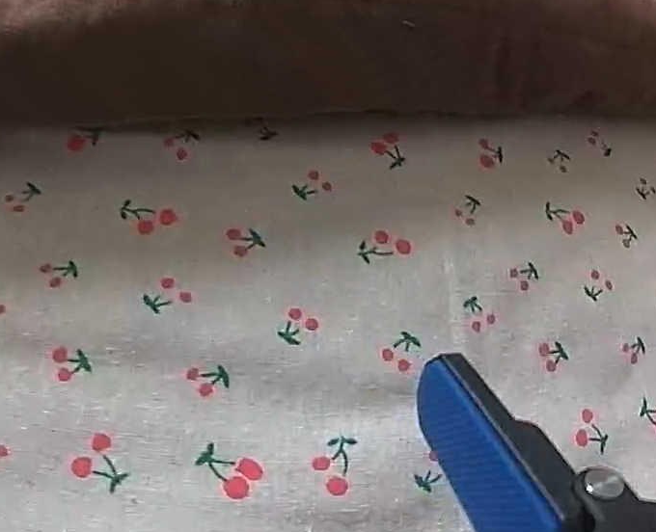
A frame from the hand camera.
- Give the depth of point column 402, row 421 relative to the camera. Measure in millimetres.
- Around 201 mm.
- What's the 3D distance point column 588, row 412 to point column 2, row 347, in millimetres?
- ~218 mm
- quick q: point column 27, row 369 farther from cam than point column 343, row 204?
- No.
